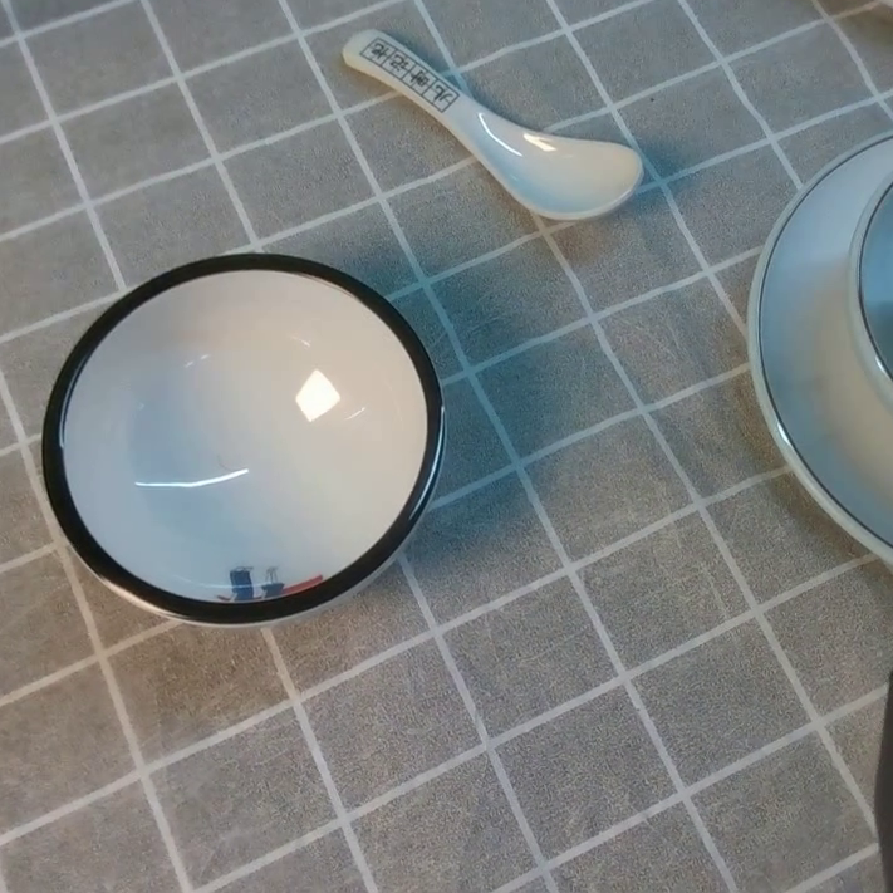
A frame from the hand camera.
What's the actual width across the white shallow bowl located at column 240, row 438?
11 cm
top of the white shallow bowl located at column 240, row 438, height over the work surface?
5 cm
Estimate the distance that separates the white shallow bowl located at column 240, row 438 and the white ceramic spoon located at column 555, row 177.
15 cm
